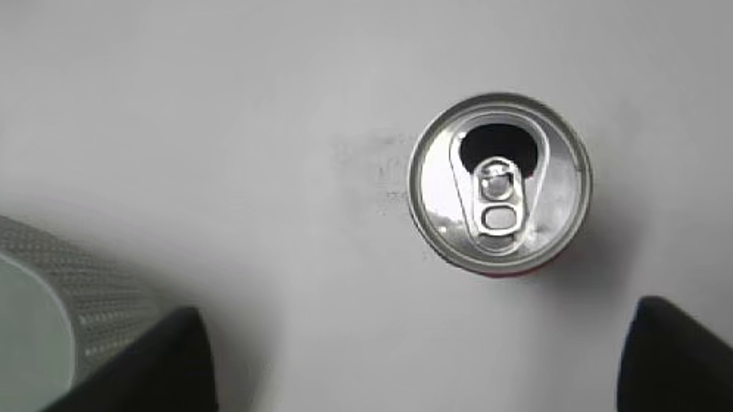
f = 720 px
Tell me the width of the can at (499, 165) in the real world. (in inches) 2.2 inches
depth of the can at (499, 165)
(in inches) 8.5 inches
